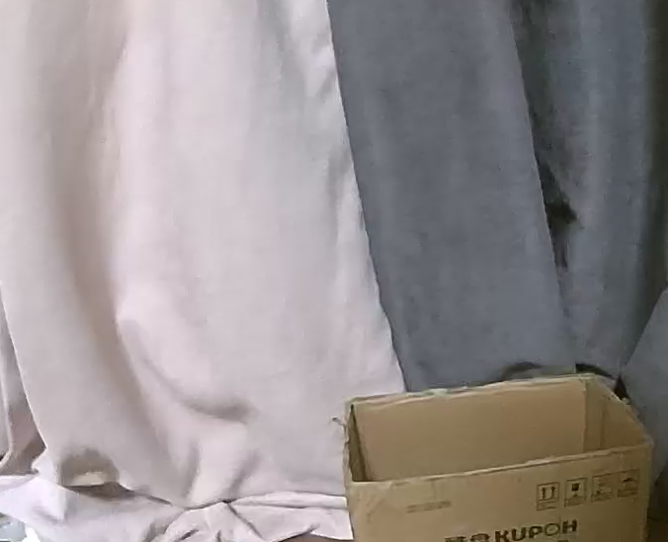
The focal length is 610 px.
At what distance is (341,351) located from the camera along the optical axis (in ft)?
1.721

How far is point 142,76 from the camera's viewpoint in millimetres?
494

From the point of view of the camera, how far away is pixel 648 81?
17.26 inches

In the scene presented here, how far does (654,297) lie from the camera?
1.537 ft

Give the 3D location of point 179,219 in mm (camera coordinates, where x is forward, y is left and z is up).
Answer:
(498, 130, 46)

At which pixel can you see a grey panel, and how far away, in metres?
[617, 113], 0.441 metres

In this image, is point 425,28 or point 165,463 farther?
point 165,463

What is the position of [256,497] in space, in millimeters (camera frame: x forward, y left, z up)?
(633, 92, -243)

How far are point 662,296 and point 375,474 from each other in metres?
0.309

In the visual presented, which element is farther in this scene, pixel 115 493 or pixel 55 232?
pixel 115 493

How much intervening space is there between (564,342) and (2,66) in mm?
543

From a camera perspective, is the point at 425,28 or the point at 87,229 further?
the point at 87,229

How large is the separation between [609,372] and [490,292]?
0.146 m

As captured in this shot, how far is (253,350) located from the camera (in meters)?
0.509

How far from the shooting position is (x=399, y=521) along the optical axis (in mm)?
405

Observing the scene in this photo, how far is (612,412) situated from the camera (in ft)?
1.552

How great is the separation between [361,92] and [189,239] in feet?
0.629

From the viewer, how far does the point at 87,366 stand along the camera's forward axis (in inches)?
19.87

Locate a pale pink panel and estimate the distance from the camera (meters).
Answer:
(123, 162), 0.522 meters
